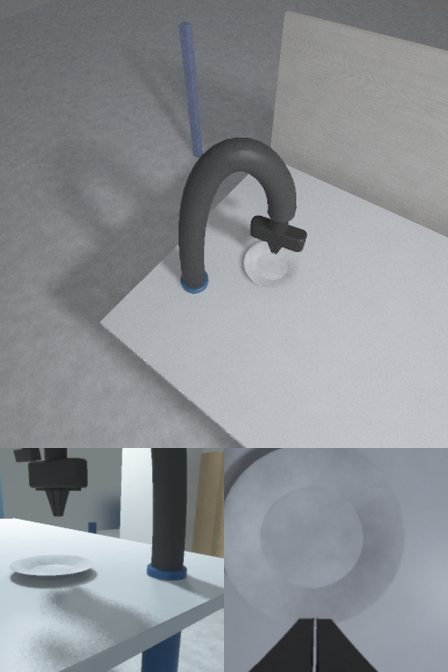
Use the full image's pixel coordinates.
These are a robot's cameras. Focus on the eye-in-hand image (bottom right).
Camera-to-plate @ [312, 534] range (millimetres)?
About 227mm.
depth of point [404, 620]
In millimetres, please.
About 269mm.
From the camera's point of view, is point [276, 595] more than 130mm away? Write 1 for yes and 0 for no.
1
